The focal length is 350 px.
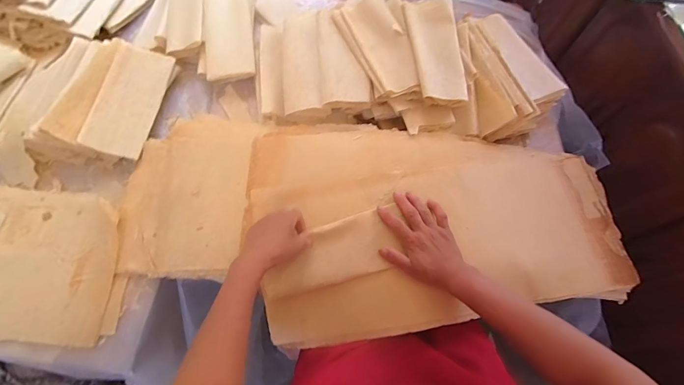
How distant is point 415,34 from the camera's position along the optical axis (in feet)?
2.48

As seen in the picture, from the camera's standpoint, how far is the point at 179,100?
802mm

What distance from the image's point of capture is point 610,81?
1093 millimetres

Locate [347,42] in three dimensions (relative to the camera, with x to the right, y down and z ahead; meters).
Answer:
(0.011, -0.321, 0.752)

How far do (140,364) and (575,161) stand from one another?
35.68 inches

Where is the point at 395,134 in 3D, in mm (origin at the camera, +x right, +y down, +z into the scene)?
(107, -115, 697)

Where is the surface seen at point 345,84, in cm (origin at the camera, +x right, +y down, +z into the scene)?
(0.7, -22.0, 71.5)

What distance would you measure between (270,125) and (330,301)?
1.226 ft

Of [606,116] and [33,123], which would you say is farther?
[606,116]

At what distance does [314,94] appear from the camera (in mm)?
717

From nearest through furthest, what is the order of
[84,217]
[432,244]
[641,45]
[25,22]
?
[432,244], [84,217], [25,22], [641,45]

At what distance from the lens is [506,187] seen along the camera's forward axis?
0.68m

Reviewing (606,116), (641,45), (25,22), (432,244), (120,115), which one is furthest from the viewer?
(606,116)

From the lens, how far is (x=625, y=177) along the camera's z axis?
83.4cm

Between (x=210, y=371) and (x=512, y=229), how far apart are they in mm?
545

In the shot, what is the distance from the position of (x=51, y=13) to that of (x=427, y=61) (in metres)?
0.86

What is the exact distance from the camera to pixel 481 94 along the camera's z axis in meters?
0.74

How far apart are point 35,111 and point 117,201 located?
243 mm

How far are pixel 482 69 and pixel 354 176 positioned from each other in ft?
1.24

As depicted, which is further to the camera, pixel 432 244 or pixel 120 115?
pixel 120 115

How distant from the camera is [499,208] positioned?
660mm

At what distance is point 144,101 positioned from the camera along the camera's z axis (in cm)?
75.3

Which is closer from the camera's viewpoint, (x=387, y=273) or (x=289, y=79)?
(x=387, y=273)
